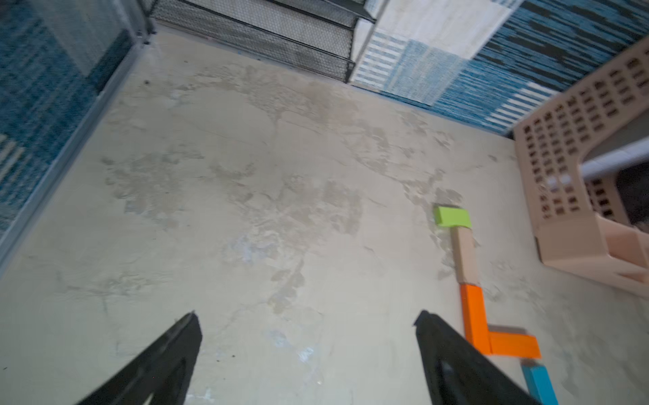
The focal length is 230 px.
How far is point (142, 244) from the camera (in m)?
0.288
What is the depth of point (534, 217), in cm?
44.4
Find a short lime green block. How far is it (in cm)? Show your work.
Pixel: (449, 217)
Opposite edges: (434, 216), (469, 218)
Size in the image = √((469 − 434)² + (218 − 216)²) = 35 px
Physical size ≈ 6.5 cm
Depth = focal length × physical size / size in the image = 230 × 6.5 / 35 = 42.7 cm
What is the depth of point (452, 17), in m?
0.378
